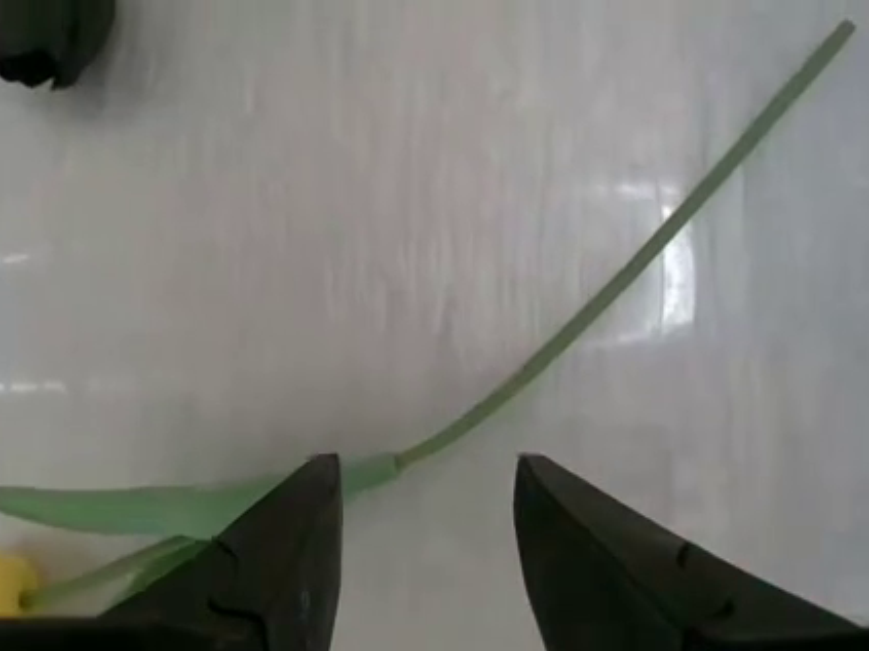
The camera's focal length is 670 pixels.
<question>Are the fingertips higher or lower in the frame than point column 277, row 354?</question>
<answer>The fingertips are lower in the frame.</answer>
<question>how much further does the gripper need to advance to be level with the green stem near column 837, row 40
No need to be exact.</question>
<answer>Counting only the direction the gripper points, the green stem near column 837, row 40 is ahead of the jaw tips by 10 centimetres.</answer>
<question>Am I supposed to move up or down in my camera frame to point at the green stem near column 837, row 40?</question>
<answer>In the camera picture, the jaws need to travel toward the green stem near column 837, row 40 by going up.</answer>
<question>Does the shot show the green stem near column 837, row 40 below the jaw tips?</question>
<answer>No.</answer>
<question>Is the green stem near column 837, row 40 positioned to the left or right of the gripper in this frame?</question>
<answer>To line up with the green stem near column 837, row 40, the gripper must shift right.</answer>
